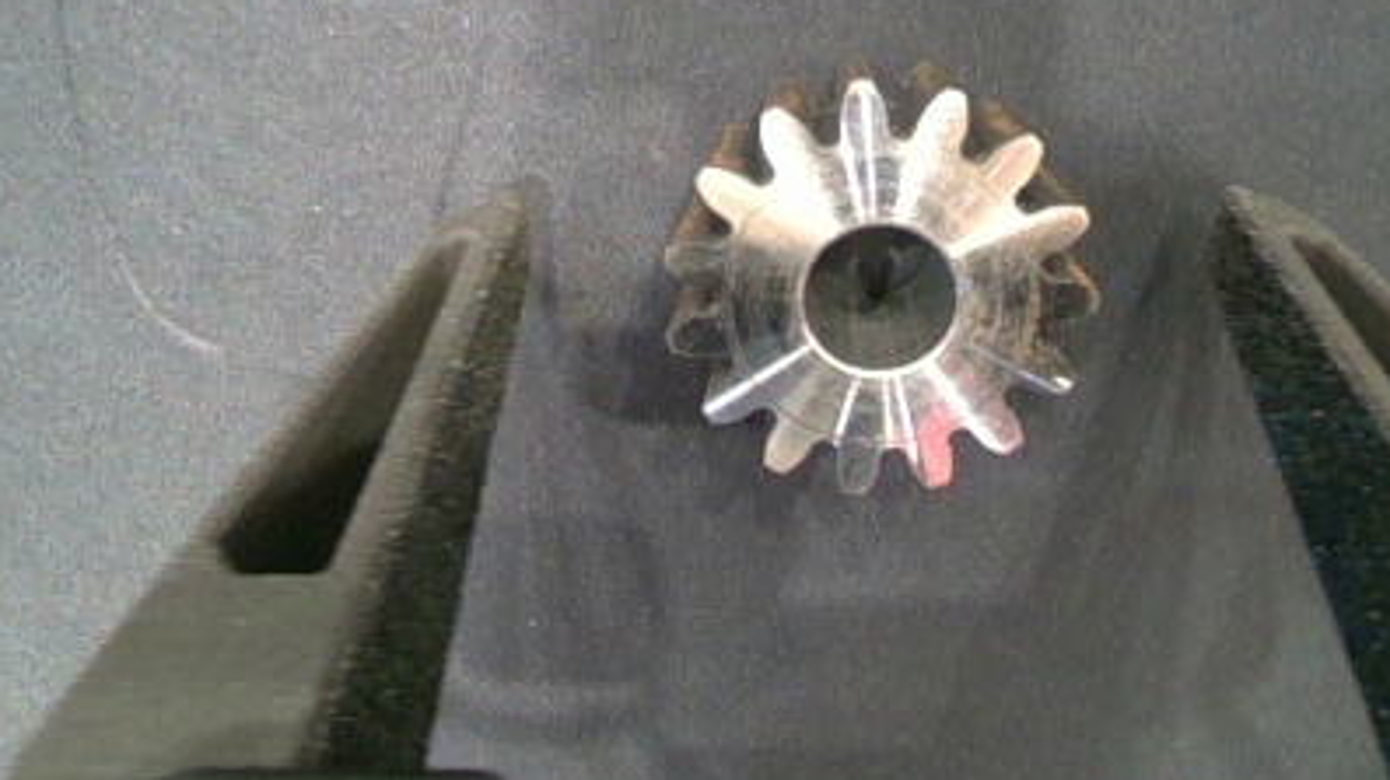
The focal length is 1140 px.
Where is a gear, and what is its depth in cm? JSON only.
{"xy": [870, 264], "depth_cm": 11.7}
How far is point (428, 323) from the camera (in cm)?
10.4
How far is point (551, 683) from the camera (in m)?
0.155
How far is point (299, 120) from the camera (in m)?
0.133
